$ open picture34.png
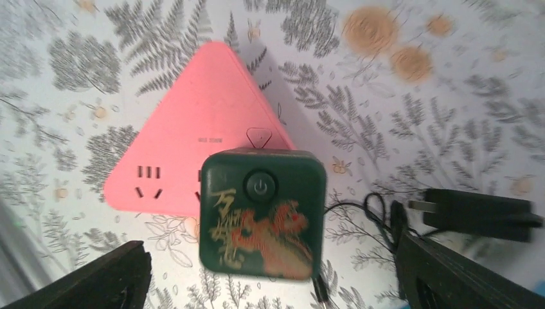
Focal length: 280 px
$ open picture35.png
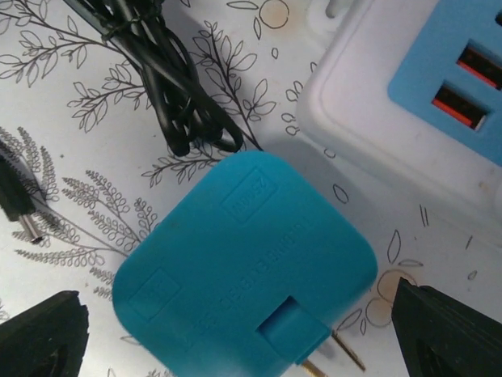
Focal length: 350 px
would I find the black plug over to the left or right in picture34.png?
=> right
